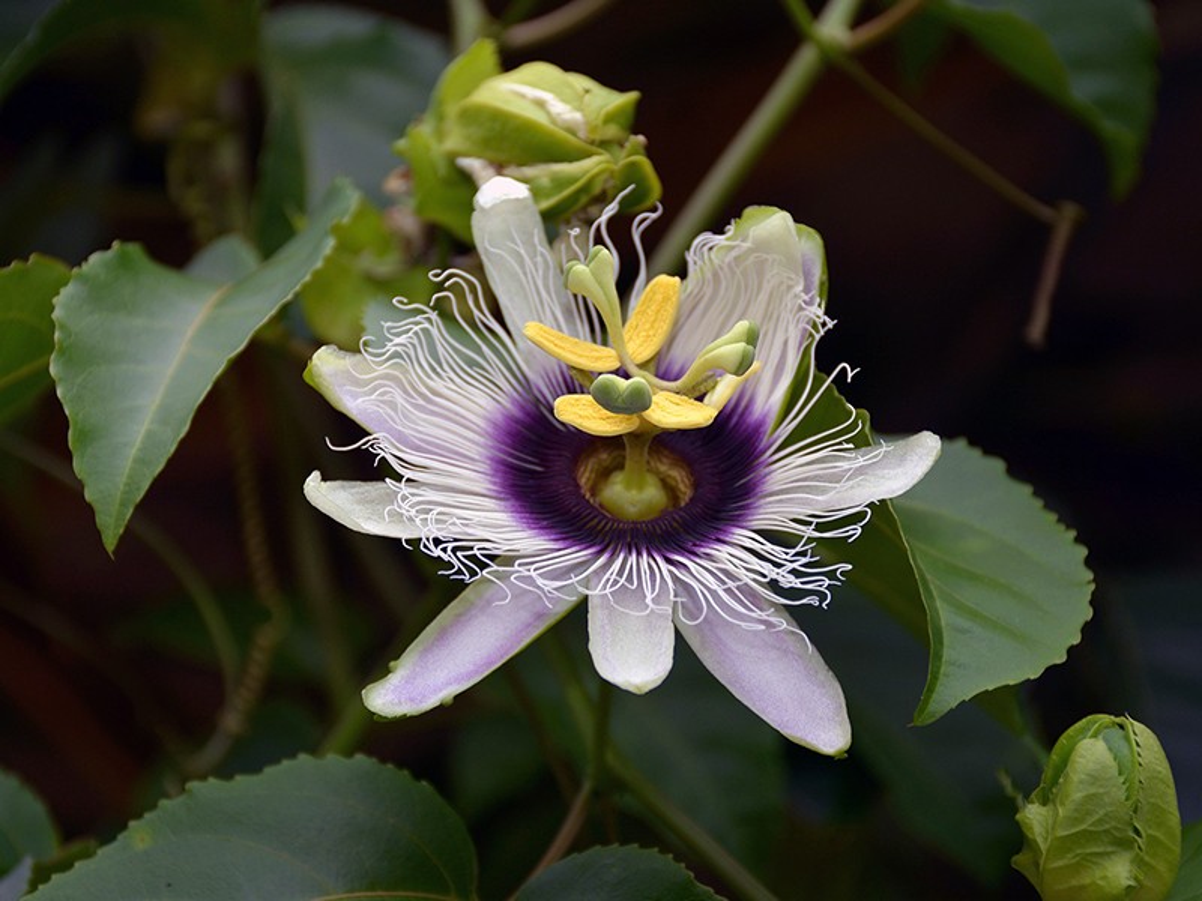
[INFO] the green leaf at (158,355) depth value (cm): 22.6
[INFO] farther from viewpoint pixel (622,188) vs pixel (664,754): pixel (664,754)
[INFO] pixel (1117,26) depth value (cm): 30.4
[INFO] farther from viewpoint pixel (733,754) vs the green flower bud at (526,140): pixel (733,754)
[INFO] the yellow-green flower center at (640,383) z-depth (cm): 22.1
